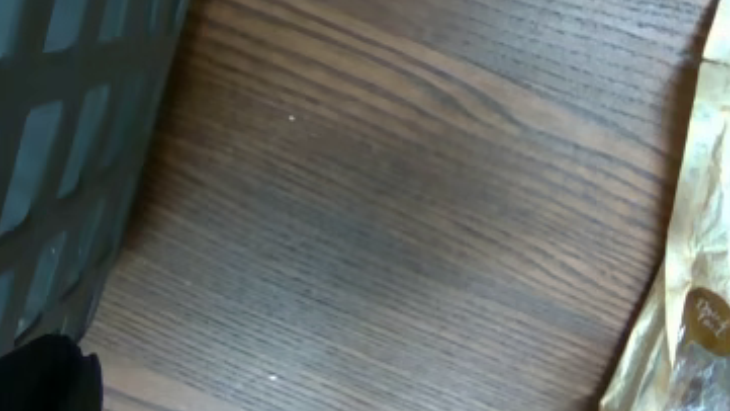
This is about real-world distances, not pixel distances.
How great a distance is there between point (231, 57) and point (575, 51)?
0.124 metres

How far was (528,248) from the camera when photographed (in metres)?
0.247

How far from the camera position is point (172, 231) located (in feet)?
0.854

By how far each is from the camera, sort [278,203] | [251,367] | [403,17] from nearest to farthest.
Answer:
[403,17]
[278,203]
[251,367]

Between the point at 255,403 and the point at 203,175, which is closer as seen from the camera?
the point at 203,175

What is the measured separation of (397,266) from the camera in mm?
254

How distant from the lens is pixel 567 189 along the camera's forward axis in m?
0.239

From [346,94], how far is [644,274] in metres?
0.130

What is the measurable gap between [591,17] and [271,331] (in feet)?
0.556

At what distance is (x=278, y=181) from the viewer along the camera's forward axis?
25.0cm

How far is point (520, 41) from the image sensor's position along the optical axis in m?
0.226

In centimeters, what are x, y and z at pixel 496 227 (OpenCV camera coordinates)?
(5.0, 0.8, 24.6)

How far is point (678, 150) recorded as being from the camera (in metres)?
0.231

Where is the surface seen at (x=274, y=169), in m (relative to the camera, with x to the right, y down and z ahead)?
(-0.034, -0.014, 0.249)

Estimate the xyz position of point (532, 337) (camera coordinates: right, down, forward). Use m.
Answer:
(0.065, 0.051, 0.256)

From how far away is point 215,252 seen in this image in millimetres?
261

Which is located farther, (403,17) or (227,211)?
(227,211)

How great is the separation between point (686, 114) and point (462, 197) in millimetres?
86

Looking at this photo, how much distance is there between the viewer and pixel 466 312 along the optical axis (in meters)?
0.257

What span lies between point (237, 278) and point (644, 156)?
16.0 cm

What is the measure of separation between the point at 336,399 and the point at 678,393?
0.131 meters

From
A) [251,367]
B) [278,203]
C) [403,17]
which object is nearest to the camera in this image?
[403,17]
